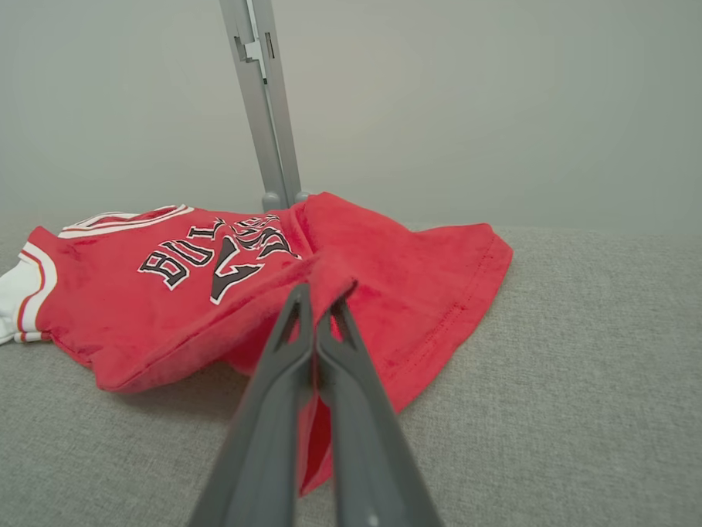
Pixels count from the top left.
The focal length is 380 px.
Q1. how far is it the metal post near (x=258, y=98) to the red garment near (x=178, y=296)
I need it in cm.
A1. 46.9 cm

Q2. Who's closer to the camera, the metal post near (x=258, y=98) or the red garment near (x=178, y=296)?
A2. the red garment

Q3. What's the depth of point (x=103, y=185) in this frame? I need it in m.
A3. 0.783 m

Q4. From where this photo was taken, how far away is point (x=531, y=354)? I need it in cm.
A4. 22.2 cm

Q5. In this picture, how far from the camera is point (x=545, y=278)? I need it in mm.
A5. 277 mm

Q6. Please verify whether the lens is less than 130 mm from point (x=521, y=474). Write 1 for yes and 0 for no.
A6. 0

